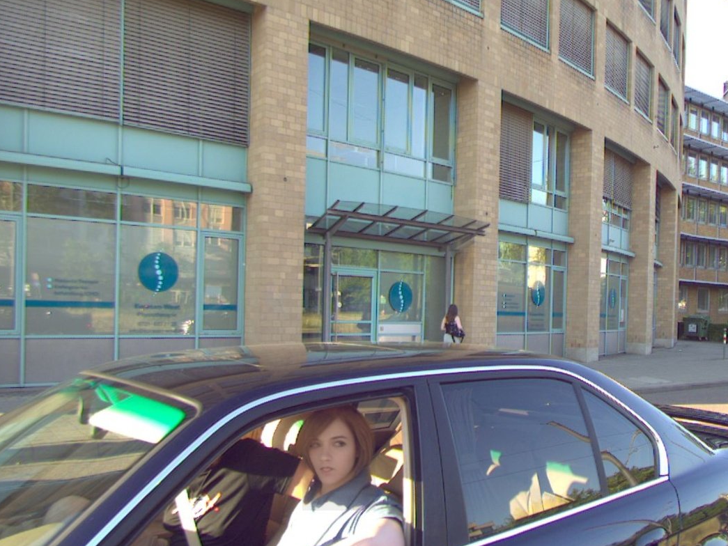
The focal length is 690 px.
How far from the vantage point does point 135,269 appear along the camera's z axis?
12.9 m

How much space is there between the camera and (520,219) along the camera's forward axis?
61.6 ft

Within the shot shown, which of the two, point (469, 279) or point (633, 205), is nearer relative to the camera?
point (469, 279)

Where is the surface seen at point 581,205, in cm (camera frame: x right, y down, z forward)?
(657, -199, 2038)

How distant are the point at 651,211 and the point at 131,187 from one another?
60.7 ft

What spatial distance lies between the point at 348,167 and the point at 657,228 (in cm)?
1846

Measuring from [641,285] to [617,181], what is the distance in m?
3.93

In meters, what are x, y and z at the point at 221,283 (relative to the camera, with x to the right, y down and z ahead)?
(-2.64, 0.19, 13.61)

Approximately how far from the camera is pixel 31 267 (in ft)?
39.6

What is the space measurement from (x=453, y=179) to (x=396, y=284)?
121 inches

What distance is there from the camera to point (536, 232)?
1884cm

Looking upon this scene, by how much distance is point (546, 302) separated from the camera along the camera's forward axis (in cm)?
2004

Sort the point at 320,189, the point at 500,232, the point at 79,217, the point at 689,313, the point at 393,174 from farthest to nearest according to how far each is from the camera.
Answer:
the point at 689,313, the point at 500,232, the point at 393,174, the point at 320,189, the point at 79,217

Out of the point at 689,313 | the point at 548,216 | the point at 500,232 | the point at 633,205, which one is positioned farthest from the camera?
the point at 689,313

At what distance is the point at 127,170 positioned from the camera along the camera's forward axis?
40.9 feet

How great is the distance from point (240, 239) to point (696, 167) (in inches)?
1672

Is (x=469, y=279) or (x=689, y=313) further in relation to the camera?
(x=689, y=313)

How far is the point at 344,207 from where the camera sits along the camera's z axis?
13.5m

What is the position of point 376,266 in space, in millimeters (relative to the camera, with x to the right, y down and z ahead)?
(307, -138, 15530)

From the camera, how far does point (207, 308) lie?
13.4 metres

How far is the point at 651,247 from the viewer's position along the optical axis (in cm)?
2427

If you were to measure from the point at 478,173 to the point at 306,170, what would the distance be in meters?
4.36
